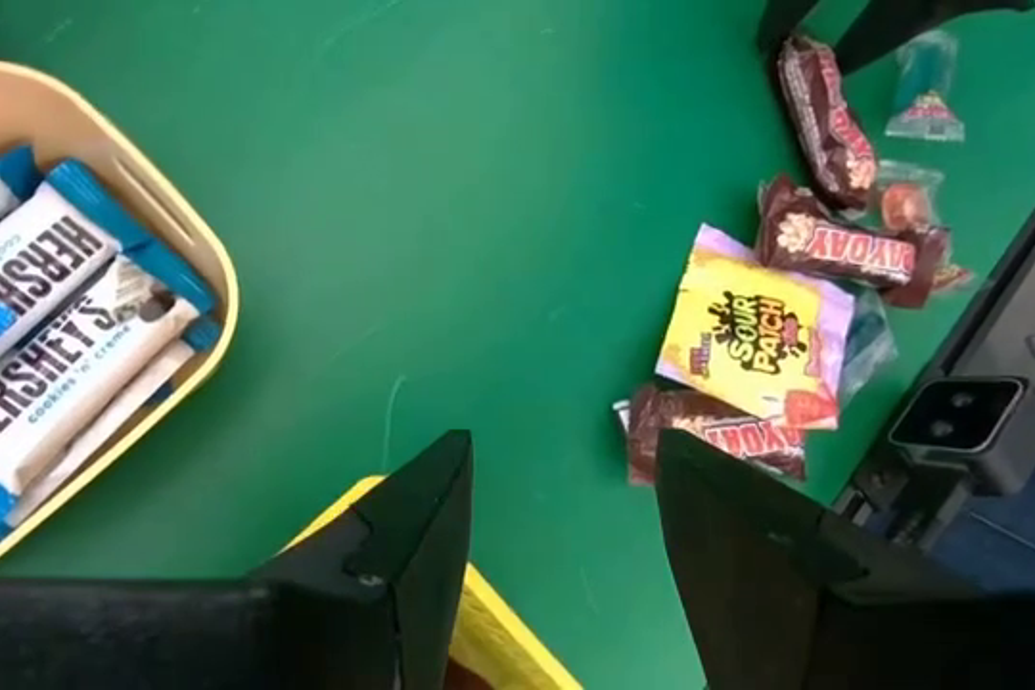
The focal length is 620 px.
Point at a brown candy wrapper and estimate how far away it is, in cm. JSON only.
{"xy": [838, 152], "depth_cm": 28.8}
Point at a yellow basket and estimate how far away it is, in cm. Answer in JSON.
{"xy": [499, 648], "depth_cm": 19.1}
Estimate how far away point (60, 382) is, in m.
0.181
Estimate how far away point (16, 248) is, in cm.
18.3
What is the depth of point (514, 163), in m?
0.264
